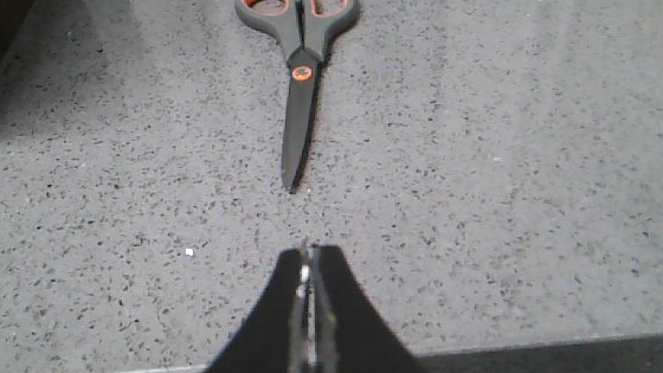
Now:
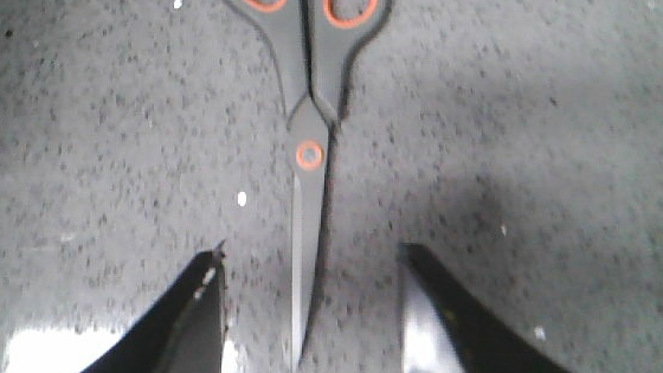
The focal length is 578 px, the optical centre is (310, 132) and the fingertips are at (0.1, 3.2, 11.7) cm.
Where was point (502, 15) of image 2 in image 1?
[437, 14]
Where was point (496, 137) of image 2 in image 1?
[442, 65]
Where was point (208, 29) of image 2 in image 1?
[234, 37]
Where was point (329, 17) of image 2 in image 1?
[315, 14]
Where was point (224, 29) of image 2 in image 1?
[245, 36]
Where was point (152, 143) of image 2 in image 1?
[189, 88]
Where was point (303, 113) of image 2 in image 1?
[298, 56]
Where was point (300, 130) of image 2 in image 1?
[295, 63]
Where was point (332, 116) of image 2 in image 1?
[318, 56]
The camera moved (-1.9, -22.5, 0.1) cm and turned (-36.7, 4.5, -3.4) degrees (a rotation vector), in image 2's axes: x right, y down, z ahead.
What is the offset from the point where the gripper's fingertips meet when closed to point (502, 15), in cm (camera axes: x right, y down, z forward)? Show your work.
In image 1: (437, 14)
Lens distortion: small
Corrected for the turn = (437, 14) rotated by (36.7, -4.5, 3.4) degrees = (459, -494)
Disparity in y = -494 - 15 = -509 px
Pixels from centre = -494 - 132 = -626 px
Depth = (focal length × move down - pixels from centre × move ahead) / disparity = (578 × (-22.5) - (-626) × 0.1) / (-509) = (-13005 - (-62.6)) / (-509) = -12942.4 / (-509) = 25.4 cm
Right of the camera = (x - centre x) × depth / focal length = (502 - 310) × 25.4 / 578 = 8.4 cm
Down from the camera = (y - centre y) × depth / focal length = (15 - 132) × 25.4 / 578 = -5.1 cm
From the fingertips = (right, down, depth) - fingertips = (8.4, -5.1, 25.4) - (0.1, 3.2, 11.7) = (8.3, -8.3, 13.7) cm
Would the fingertips close on that exact spot? no
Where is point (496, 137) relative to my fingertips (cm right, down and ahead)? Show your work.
In image 1: (442, 65)
Lens distortion: small
Corrected for the turn = (442, 65) rotated by (36.7, -4.5, 3.4) degrees = (450, -395)
Disparity in y = -395 - 137 = -532 px
Pixels from centre = -395 - 132 = -527 px
Depth = (focal length × move down - pixels from centre × move ahead) / disparity = (578 × (-22.5) - (-527) × 0.1) / (-532) = (-13005 - (-52.7)) / (-532) = -12952.3 / (-532) = 24.3 cm
Right of the camera = (x - centre x) × depth / focal length = (496 - 310) × 24.3 / 578 = 7.8 cm
Down from the camera = (y - centre y) × depth / focal length = (137 - 132) × 24.3 / 578 = 0.2 cm
From the fingertips = (right, down, depth) - fingertips = (7.8, 0.2, 24.3) - (0.1, 3.2, 11.7) = (7.7, -3.0, 12.6) cm
Would the fingertips close on that exact spot? no
